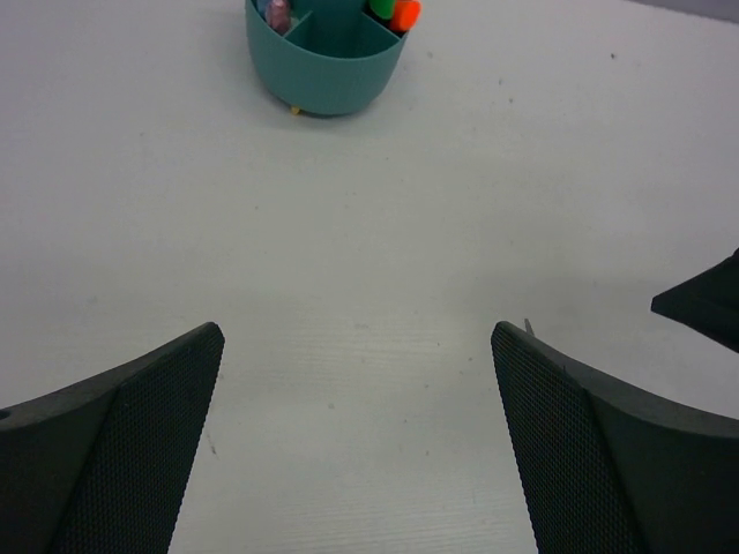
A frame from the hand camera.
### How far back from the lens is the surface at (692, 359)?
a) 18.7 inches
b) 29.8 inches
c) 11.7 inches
a

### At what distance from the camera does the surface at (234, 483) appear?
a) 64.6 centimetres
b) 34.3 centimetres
b

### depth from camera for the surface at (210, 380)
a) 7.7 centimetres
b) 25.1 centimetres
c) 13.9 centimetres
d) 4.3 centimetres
c

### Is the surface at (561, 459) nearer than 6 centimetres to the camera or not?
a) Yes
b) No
b

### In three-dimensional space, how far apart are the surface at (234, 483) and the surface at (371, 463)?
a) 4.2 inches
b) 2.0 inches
a

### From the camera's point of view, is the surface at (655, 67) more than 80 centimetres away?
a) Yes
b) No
b

